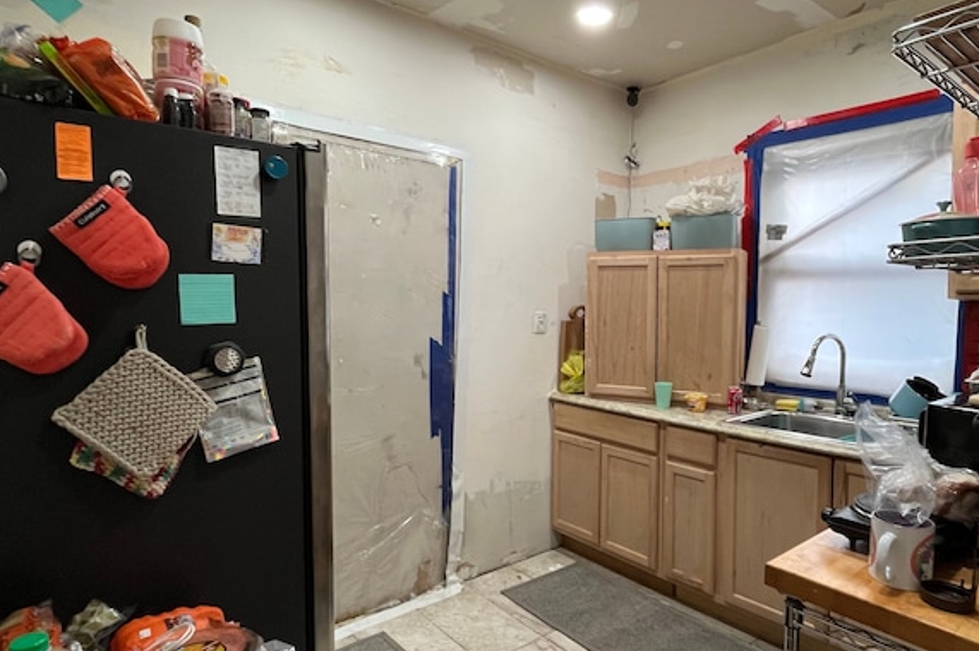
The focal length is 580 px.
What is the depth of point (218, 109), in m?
1.209
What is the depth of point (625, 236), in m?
3.166
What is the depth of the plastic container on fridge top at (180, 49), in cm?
117.2
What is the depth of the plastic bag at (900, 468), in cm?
124.8
